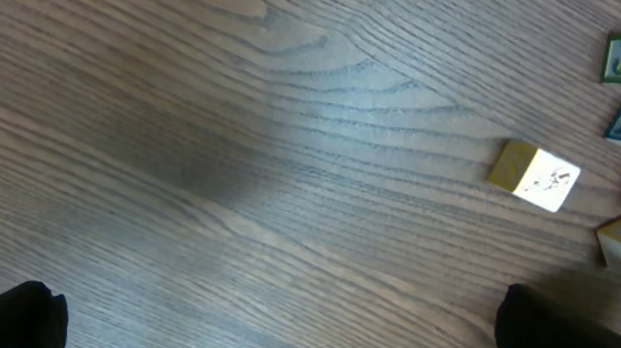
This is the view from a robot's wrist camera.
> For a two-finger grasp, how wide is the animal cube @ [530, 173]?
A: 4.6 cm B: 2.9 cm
B: 2.9 cm
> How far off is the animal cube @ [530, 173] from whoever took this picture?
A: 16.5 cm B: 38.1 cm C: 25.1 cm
C: 25.1 cm
